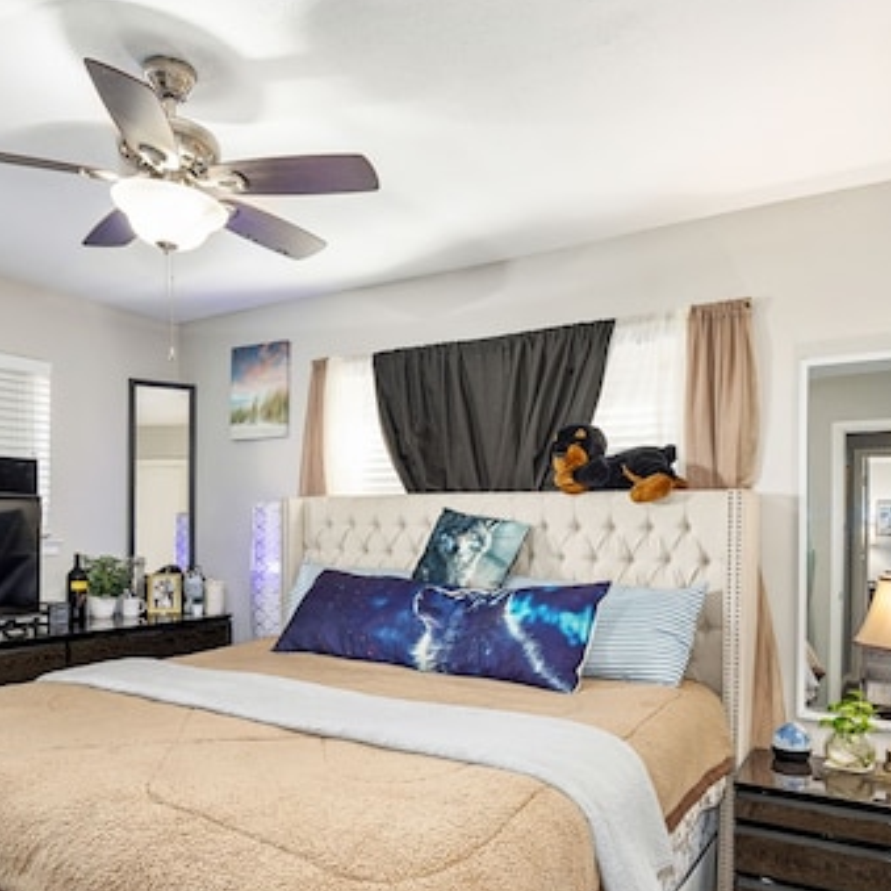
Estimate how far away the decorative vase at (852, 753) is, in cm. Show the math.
Opposite edges: (823, 753), (876, 753)
Actual span ~ 17.6 cm
Span in the image = 876 - 823 = 53 px
Focal length ~ 790 px
Depth = focal length * actual span / span in the image = 790 * 17.6 / 53 = 262.3 cm
